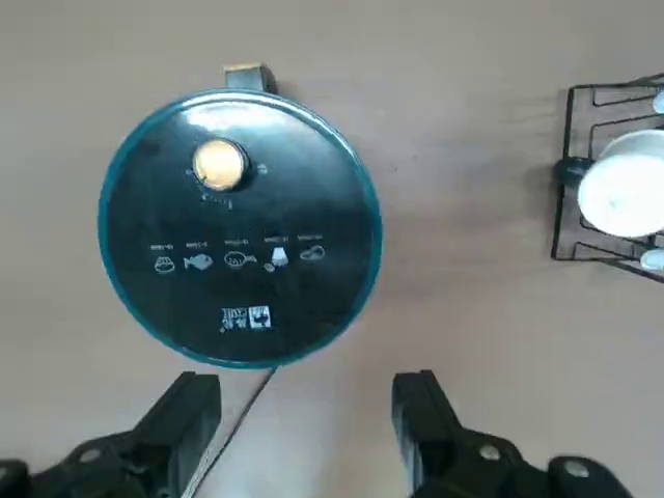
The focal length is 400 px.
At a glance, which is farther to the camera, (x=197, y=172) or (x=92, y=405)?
(x=92, y=405)

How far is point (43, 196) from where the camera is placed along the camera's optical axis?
548mm

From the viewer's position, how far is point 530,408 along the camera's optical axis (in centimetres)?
60.9

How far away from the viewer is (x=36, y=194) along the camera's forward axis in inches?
21.54

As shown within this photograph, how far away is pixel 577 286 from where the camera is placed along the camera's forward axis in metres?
0.563

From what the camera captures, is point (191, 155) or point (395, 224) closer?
point (191, 155)

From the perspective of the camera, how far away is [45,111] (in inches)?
20.54

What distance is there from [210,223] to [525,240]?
0.438m

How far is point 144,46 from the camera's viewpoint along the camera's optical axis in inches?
19.72

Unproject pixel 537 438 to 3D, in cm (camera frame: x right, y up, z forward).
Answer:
(31.6, -28.9, 62.1)

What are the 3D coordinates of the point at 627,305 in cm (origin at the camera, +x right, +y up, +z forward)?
(41.7, -7.5, 56.8)

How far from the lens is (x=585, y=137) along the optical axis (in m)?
0.512

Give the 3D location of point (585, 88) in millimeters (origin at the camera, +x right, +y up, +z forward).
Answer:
(315, 207, 500)

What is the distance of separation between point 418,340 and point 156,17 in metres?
0.552

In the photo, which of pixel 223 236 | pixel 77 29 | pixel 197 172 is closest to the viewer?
pixel 197 172

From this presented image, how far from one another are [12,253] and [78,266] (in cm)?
9.4

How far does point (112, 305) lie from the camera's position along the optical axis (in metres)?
0.583

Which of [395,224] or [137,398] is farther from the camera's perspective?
[137,398]

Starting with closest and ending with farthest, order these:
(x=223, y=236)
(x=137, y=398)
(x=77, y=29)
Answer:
1. (x=223, y=236)
2. (x=77, y=29)
3. (x=137, y=398)

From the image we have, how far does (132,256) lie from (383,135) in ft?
1.138

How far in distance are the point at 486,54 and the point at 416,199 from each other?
197mm

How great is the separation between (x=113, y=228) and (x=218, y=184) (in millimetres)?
94

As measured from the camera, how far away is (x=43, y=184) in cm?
54.4
